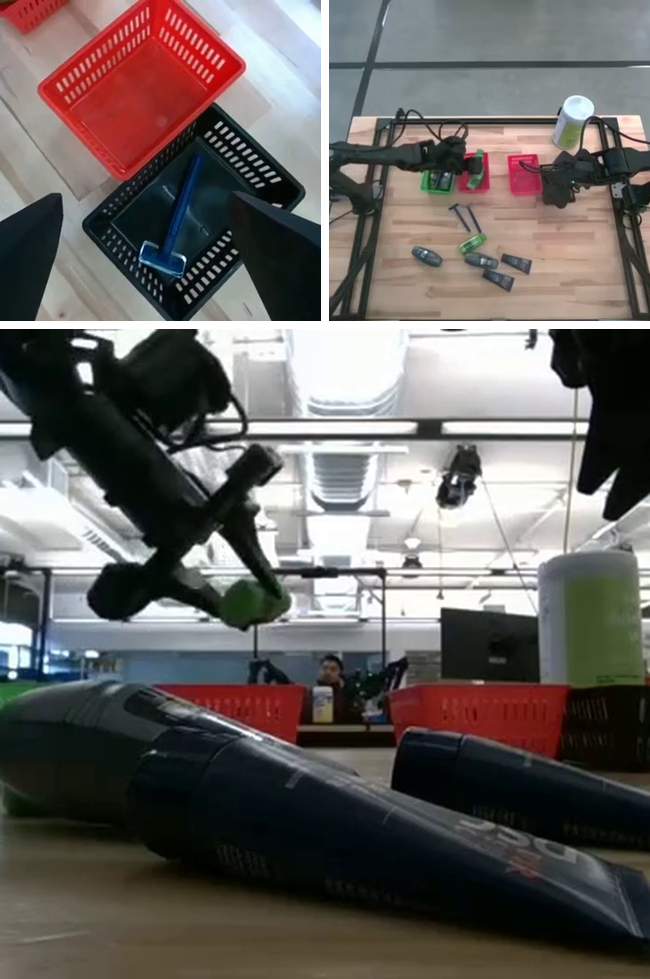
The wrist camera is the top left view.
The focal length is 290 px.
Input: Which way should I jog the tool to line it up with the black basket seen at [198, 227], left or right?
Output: Right
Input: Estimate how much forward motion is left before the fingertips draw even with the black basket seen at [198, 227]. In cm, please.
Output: 14.5 cm
